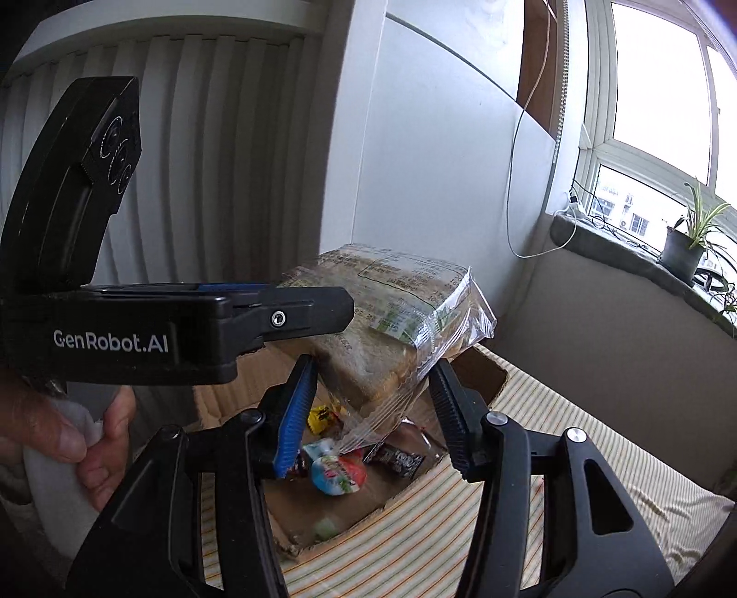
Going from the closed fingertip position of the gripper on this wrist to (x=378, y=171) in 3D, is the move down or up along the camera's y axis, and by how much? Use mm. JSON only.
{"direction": "up", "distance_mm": 146}

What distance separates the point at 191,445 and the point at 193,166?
0.925 feet

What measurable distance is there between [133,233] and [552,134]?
827 mm

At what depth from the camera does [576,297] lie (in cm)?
58.3

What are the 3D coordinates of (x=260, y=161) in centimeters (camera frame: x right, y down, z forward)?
(-12.3, -14.6, 28.0)

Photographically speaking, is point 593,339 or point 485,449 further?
point 593,339

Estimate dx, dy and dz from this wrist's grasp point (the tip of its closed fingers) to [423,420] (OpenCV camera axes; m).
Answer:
(0.051, 0.091, 0.125)

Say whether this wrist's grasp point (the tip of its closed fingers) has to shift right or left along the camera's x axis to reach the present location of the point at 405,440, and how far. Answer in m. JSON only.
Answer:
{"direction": "right", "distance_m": 0.030}

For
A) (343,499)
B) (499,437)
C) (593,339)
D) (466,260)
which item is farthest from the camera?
(593,339)

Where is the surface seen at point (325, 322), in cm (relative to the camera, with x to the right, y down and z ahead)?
(-1.6, 1.1, 9.9)

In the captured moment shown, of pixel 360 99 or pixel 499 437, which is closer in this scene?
pixel 499 437

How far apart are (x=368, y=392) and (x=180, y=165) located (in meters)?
0.29

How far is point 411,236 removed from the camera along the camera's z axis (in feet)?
1.05

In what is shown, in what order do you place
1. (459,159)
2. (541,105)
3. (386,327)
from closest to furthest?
(386,327), (459,159), (541,105)

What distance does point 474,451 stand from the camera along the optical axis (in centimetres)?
6.2

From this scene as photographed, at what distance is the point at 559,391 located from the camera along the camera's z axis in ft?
2.08

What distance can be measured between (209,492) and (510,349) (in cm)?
81.4

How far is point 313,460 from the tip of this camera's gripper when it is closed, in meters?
0.12

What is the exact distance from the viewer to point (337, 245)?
0.24 m

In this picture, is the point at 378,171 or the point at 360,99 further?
the point at 378,171

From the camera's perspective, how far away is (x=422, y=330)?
0.326ft

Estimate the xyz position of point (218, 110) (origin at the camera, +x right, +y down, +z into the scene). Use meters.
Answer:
(-0.159, -0.189, 0.221)

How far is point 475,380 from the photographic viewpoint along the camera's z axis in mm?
274

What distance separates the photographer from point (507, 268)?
0.60m

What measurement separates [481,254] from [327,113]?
373 millimetres

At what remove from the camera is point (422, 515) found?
166mm
